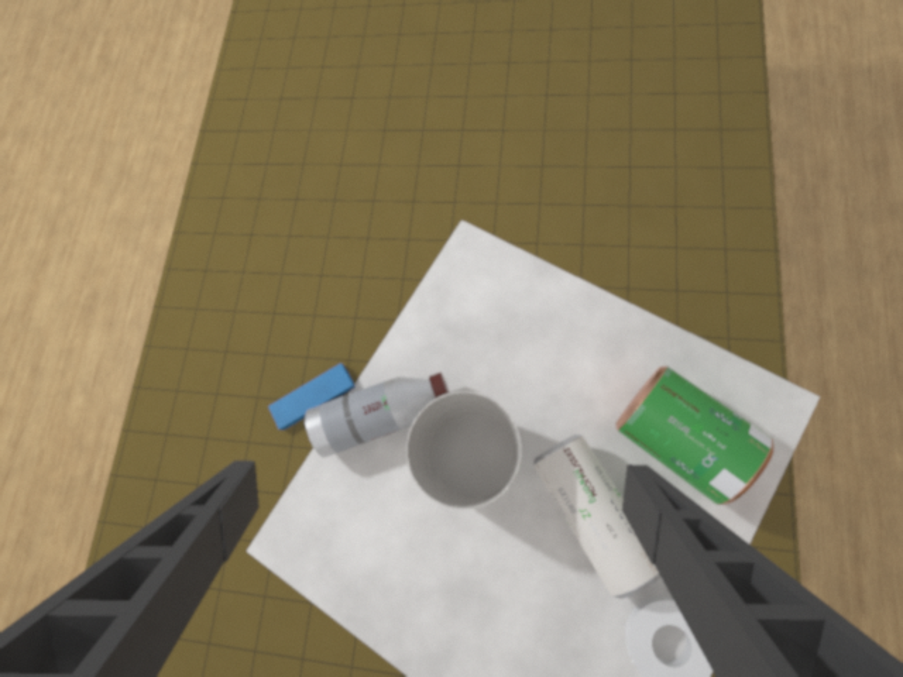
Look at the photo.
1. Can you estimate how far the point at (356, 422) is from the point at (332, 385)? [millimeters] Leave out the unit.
71
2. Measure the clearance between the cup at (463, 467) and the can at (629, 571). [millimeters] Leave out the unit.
13
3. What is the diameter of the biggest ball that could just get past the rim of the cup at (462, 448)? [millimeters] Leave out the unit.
94
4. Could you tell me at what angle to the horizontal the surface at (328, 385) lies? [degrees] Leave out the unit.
0
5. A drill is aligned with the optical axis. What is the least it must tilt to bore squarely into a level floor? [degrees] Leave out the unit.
18
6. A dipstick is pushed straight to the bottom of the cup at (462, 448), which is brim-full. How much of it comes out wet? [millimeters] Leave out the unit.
90
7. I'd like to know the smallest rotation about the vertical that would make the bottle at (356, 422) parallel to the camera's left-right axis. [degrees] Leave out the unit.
19
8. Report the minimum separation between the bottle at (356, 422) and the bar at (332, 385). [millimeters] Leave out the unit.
8
